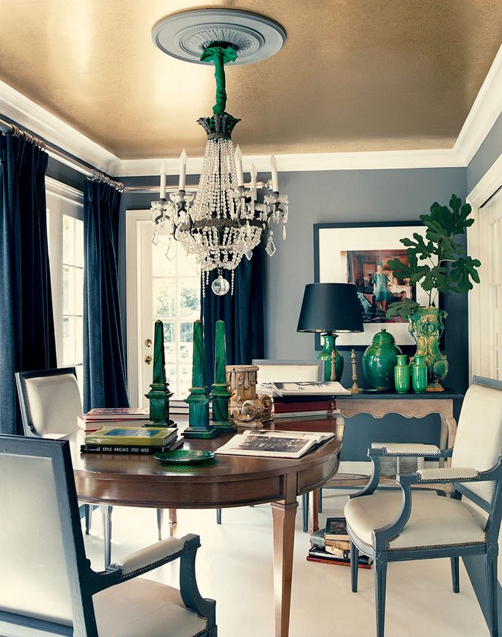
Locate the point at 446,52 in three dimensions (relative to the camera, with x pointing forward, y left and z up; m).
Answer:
(2.97, -0.95, 1.29)

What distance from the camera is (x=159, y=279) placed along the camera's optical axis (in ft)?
17.0

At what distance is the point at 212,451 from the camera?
78.3 inches

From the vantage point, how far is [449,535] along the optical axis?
2301 millimetres

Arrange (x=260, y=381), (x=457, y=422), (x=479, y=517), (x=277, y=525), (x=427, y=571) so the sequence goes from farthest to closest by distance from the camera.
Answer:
(x=457, y=422)
(x=260, y=381)
(x=427, y=571)
(x=479, y=517)
(x=277, y=525)

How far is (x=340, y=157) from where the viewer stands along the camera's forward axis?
4.79 m

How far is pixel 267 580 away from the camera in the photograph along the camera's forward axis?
2.90 m

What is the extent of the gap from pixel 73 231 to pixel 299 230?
68.4 inches

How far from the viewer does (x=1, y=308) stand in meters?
3.28

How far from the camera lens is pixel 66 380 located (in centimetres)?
339

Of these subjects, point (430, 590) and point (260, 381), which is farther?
point (260, 381)

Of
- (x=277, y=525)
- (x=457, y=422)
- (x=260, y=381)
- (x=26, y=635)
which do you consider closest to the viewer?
(x=26, y=635)

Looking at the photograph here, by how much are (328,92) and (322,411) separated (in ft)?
6.20

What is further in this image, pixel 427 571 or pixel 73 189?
pixel 73 189

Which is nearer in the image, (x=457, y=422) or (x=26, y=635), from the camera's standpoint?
(x=26, y=635)

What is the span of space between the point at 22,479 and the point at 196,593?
56 centimetres

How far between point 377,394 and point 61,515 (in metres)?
3.10

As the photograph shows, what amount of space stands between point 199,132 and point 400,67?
1569mm

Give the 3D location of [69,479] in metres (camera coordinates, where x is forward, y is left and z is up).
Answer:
(1.33, 0.39, -0.35)

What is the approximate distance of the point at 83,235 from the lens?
4570 millimetres

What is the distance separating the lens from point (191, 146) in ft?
15.0

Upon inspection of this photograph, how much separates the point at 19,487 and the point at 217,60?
2.21 m

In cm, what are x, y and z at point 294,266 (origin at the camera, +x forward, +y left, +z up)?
(492, -35, 42)
